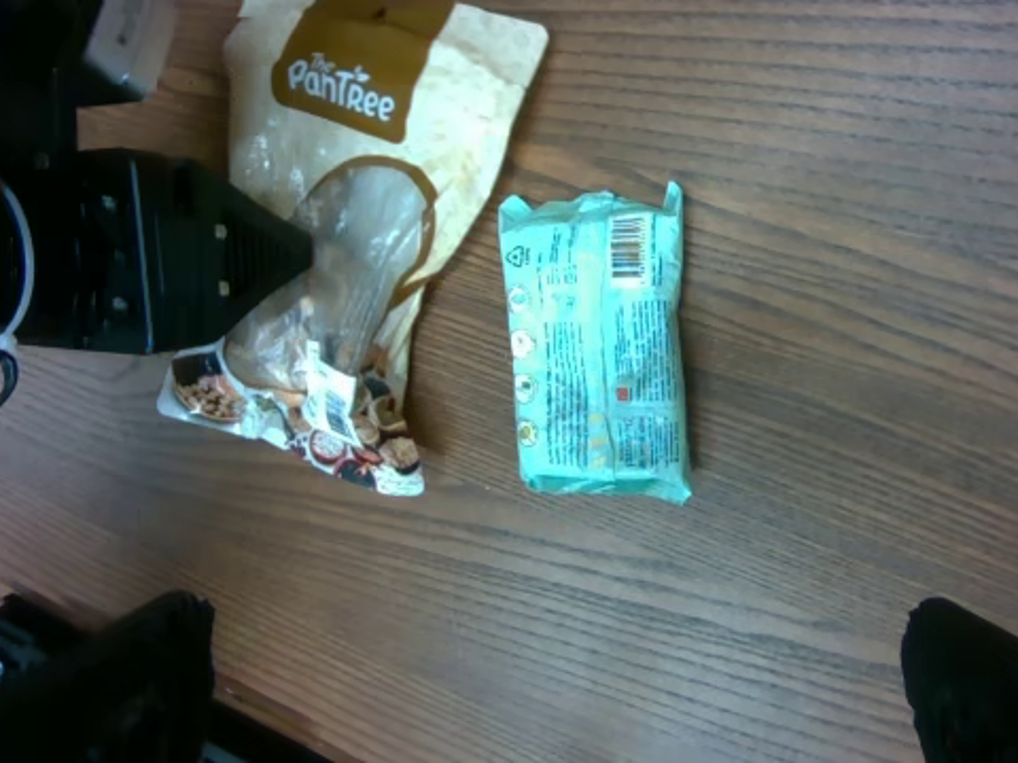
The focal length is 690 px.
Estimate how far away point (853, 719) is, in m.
0.30
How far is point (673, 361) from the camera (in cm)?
27.4
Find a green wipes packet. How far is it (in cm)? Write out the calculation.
Position in the image: (592, 261)
Endpoints: (590, 194), (598, 492)
Size in pixels = √((598 − 590)² + (492 − 194)²) = 298 px
Real size ≈ 12.5 cm
Distance = focal length × real size / size in pixels = 690 × 12.5 / 298 = 28.9 cm
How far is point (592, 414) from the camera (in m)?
0.28
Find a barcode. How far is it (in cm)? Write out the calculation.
Position in the image: (630, 225)
Endpoints: (628, 217), (628, 287)
Size in pixels = 287 − 217 = 70 px
Real size ≈ 2.7 cm
Distance = focal length × real size / size in pixels = 690 × 2.7 / 70 = 26.6 cm
